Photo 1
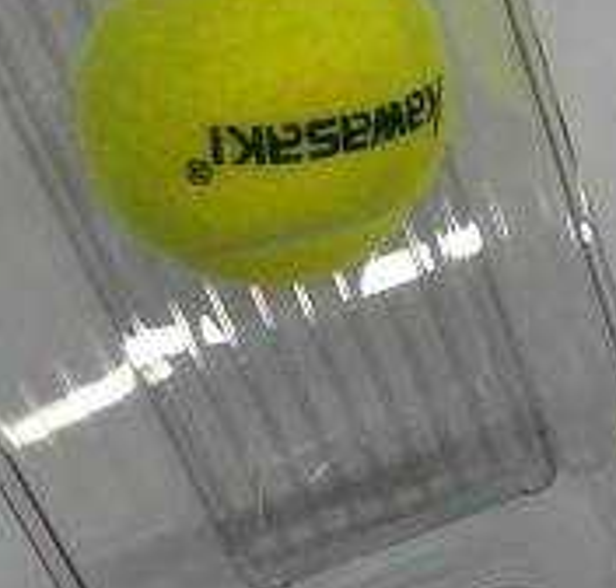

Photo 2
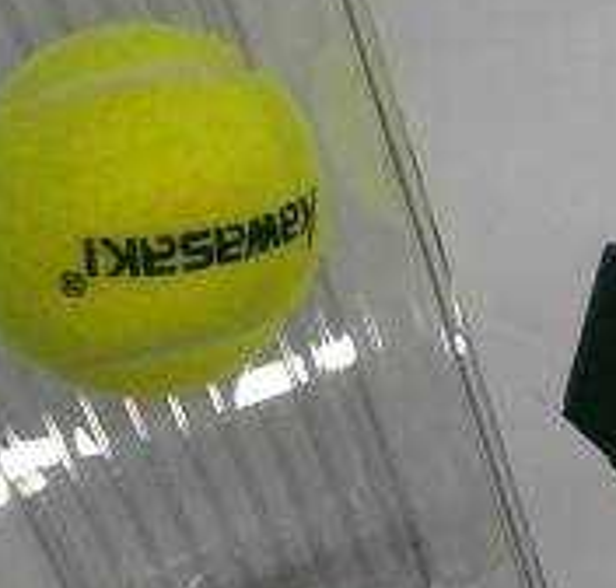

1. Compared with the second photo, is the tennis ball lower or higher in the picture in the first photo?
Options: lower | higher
higher
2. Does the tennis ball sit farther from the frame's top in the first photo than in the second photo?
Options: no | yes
no
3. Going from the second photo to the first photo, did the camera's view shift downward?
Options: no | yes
yes
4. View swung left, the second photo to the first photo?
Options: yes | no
yes
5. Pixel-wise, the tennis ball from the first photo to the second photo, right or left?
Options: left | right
left
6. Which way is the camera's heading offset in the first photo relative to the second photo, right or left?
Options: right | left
left
